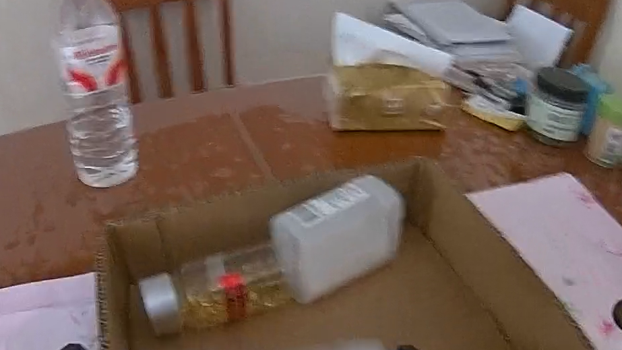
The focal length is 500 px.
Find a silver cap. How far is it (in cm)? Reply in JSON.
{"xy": [158, 288], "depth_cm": 30.4}
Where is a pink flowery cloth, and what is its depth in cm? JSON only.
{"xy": [567, 237], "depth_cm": 39.2}
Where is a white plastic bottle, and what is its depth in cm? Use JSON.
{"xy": [91, 42], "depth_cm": 39.7}
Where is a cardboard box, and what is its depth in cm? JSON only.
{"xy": [457, 295], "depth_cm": 33.7}
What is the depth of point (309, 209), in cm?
32.4
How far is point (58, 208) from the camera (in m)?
0.47
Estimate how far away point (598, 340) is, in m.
0.30
